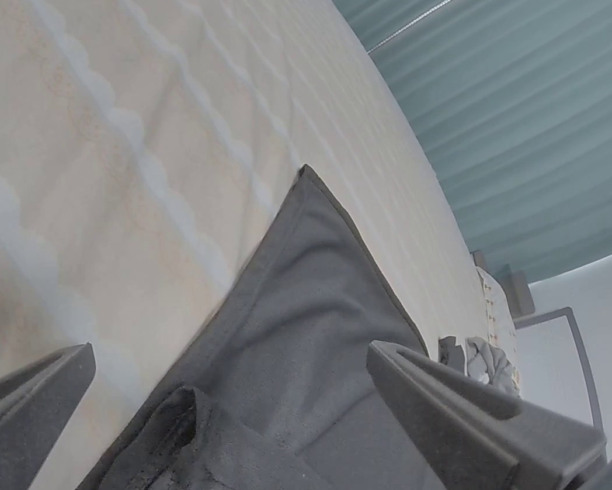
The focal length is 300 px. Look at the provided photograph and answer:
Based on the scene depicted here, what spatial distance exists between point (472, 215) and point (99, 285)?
1980 mm

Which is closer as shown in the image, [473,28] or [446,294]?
[446,294]

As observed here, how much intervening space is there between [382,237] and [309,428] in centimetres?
27.3

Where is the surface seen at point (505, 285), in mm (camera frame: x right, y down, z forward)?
(1297, 281, 1862)

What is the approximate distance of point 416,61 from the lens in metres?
1.329

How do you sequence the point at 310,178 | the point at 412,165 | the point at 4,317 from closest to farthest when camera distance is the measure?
the point at 4,317
the point at 310,178
the point at 412,165

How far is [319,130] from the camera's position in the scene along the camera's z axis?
351mm

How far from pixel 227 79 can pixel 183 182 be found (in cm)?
12.4

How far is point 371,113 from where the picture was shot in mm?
641

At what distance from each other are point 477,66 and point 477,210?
2.616ft

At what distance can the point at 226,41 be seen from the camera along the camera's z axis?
247 millimetres

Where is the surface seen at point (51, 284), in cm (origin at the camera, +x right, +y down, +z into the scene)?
(-9.5, 1.9, 9.0)

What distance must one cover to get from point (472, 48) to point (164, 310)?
5.576 feet

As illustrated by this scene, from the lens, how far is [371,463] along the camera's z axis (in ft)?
0.813

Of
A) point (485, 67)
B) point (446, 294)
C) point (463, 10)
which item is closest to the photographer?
point (446, 294)

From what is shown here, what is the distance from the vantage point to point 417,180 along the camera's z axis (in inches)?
32.03

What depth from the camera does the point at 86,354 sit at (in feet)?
0.275

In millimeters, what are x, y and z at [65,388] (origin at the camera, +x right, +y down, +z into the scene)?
(-68, 46, 68)

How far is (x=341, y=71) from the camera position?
0.585 metres

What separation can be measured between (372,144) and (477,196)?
143.7cm

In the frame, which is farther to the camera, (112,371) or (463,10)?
(463,10)

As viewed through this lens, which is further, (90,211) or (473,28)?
(473,28)

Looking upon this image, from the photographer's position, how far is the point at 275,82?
29.9 centimetres
